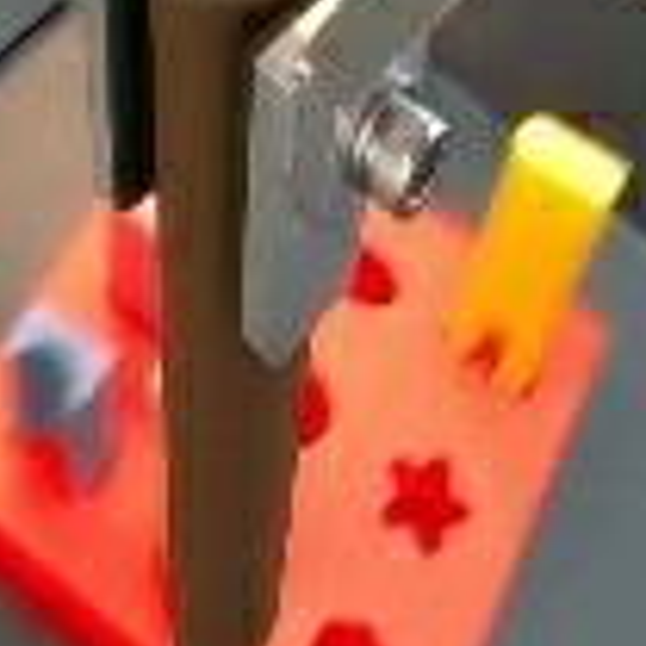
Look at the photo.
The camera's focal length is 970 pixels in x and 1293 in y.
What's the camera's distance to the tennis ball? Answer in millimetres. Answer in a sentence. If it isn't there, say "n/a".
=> n/a
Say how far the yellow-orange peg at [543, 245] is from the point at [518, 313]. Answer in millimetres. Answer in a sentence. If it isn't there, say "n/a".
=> My estimate is 33 millimeters.
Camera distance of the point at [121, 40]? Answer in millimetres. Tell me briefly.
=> 140 millimeters.
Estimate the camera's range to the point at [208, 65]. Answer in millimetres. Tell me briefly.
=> 127 millimeters.
